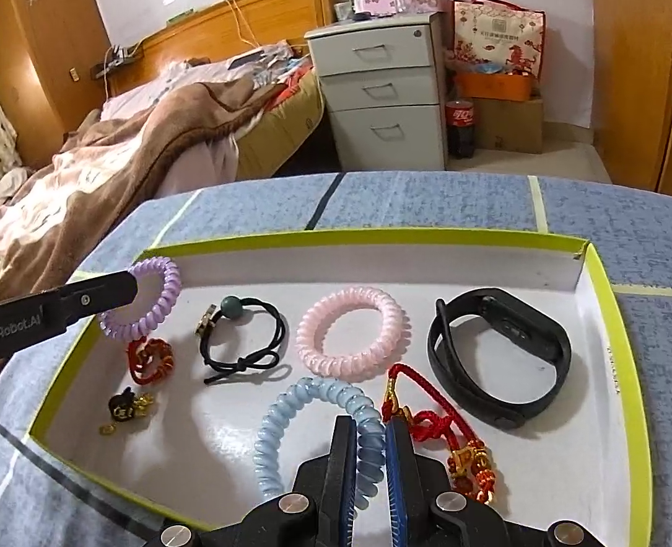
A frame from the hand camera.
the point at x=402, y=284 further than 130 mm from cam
Yes
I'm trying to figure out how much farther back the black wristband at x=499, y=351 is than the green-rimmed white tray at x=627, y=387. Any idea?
Something like 55 mm.
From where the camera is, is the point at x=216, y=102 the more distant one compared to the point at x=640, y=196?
Yes
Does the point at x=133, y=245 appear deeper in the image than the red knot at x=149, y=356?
Yes
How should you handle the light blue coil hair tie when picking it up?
Grip one side gently, without stretching it.
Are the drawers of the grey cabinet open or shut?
The cabinet's drawers are shut.
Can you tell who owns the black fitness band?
No, I can't tell from the photo.
